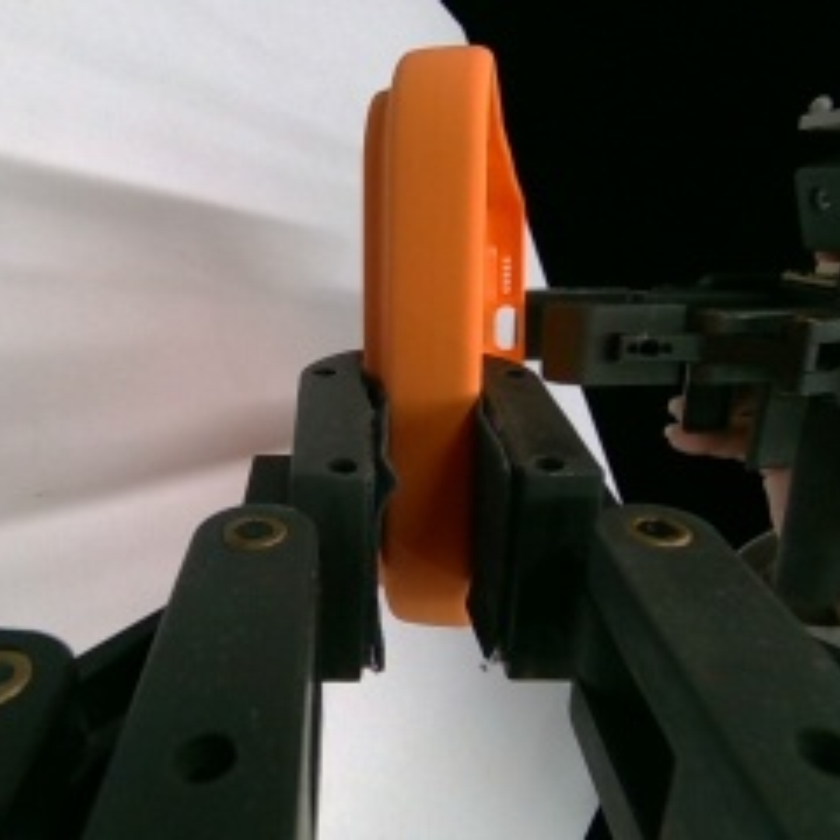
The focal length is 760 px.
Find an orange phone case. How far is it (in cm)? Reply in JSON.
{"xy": [442, 201], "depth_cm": 9.9}
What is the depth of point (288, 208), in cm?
27.9
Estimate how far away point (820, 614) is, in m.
0.265
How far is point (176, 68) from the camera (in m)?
0.244
